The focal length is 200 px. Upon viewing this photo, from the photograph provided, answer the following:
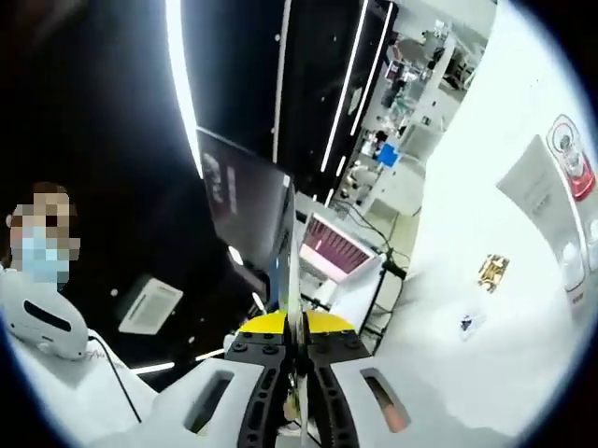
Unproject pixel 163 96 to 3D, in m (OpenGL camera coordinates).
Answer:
(-1.213, 1.188, -1.233)

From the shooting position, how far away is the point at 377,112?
4.84m

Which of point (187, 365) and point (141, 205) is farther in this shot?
point (187, 365)

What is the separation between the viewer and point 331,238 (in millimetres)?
598

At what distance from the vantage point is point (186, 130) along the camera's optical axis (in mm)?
1466

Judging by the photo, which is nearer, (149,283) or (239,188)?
(239,188)

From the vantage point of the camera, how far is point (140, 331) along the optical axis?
187.0cm

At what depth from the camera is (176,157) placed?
173.1 cm

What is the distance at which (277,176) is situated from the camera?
0.44 meters

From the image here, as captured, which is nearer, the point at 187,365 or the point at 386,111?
the point at 187,365

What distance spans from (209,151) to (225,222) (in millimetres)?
360

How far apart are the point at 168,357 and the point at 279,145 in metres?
4.98

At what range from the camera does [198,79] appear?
4.917 feet

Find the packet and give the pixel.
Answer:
[493,270]

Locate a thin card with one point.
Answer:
[292,257]

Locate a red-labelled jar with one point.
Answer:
[571,156]

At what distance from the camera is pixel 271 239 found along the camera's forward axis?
675 millimetres

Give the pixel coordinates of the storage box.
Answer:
[541, 187]

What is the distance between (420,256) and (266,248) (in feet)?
1.83

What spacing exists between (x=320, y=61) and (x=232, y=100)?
227.6 centimetres

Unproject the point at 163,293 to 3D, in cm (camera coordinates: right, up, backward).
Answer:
(-180.1, -93.9, -216.3)
